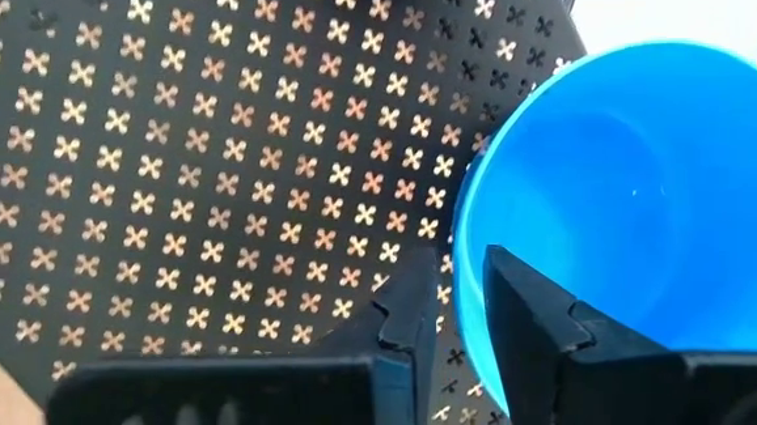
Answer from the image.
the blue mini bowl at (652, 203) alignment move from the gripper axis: Right 107 mm and down 27 mm.
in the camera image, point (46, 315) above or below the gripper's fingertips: Below.
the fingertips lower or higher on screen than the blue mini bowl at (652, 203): Lower.
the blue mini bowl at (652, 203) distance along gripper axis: 104 mm.
